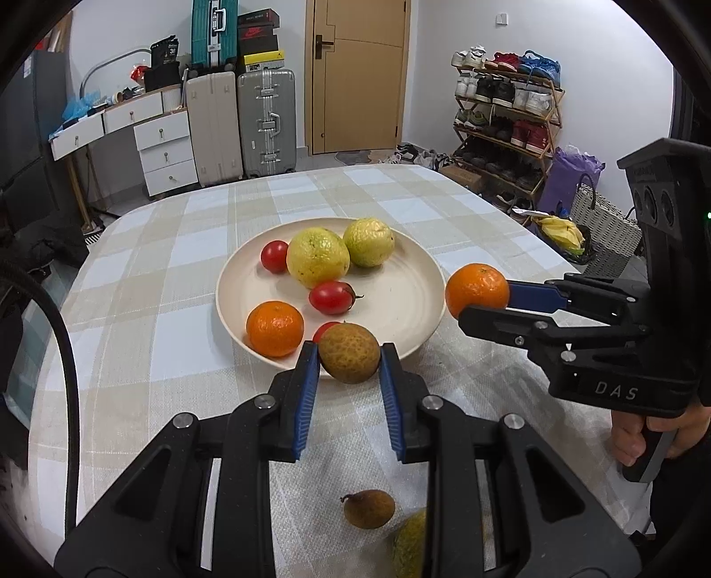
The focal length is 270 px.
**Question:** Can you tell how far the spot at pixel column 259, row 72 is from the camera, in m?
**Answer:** 1.494 m.

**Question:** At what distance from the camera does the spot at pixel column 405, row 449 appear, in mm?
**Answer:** 64 mm.

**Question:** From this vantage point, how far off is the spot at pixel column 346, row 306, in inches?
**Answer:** 10.6 in.

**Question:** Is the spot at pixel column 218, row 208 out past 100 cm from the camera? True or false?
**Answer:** False.

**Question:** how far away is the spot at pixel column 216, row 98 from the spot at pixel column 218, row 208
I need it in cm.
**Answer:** 172.8 cm.

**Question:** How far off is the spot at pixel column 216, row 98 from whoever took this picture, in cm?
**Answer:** 151.4 cm.

